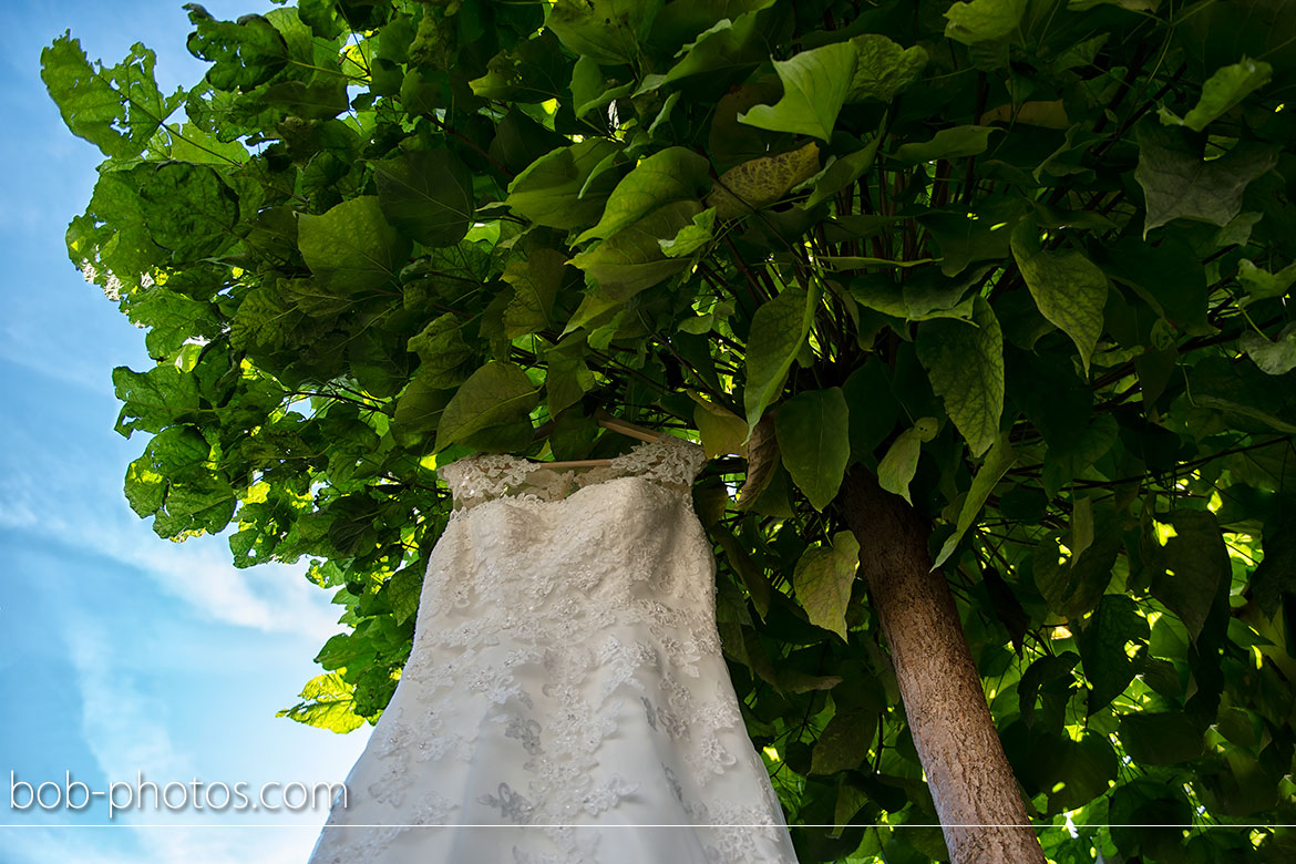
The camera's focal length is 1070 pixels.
> From where this photo was taken, how far away is the dress bodice located at (558, 482) (metres)? Round it. Format: JSON
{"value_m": 1.9}
> Roughly how far is the spot at (1294, 398) from the dress bodice located at (558, 482) in the actual scene (metres)? Round it. Format: JSON
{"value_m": 1.1}
> Tell me the distance from the camera to the hanger located at (605, 423). Measure in metres. Round it. Format: JSON
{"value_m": 1.9}
> At what distance from the camera does the spot at (1294, 398) appear (metres)? Round it. Format: JSON
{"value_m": 1.3}
> Can you tell how far the spot at (959, 362) is from the camera (metres)? Round it. Format: JSON
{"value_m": 1.3}
